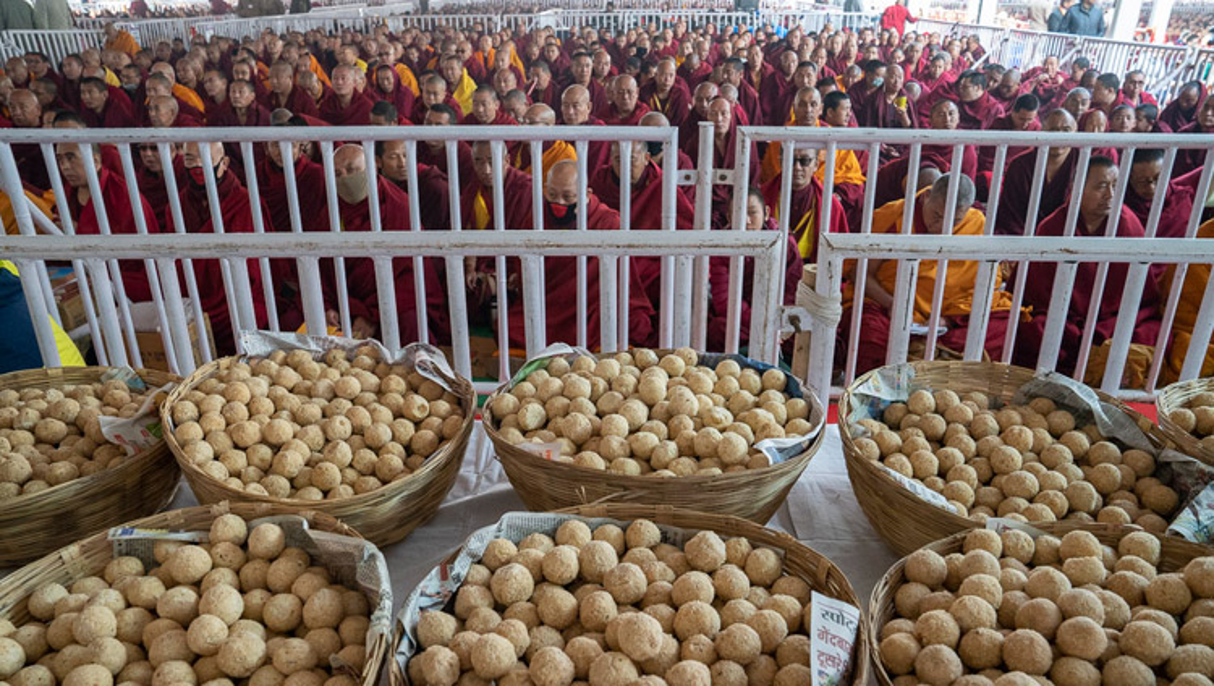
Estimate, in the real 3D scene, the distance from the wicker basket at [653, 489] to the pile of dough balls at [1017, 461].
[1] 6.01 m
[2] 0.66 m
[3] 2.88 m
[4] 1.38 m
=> [2]
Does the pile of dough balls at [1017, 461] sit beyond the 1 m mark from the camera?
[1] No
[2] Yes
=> [2]
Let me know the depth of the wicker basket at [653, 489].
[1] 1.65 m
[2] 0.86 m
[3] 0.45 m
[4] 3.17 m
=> [1]
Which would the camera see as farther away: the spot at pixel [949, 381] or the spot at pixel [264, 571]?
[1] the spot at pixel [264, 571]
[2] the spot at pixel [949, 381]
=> [2]
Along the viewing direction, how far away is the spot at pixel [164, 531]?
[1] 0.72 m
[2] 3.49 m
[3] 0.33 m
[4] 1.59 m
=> [4]
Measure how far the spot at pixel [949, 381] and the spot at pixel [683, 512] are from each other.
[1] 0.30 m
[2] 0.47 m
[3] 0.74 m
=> [3]
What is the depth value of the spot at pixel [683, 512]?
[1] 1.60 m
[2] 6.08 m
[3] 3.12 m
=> [1]
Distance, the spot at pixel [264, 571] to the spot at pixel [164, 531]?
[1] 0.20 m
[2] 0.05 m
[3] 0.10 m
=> [1]
